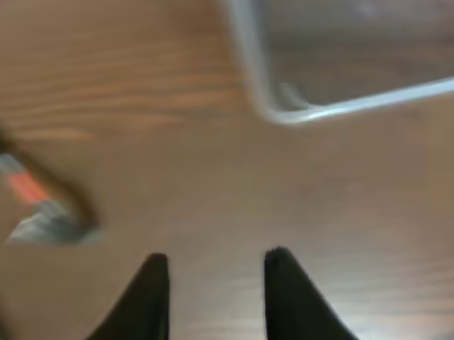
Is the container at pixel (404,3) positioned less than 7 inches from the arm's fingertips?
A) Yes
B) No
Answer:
B)
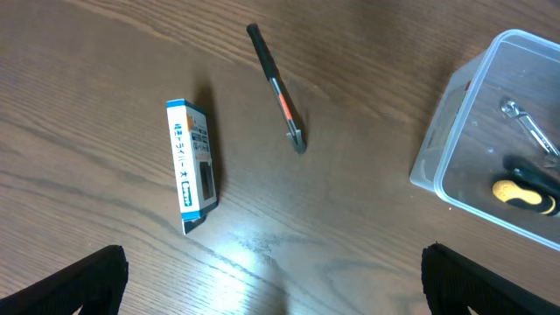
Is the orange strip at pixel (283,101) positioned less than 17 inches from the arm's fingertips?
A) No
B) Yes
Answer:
B)
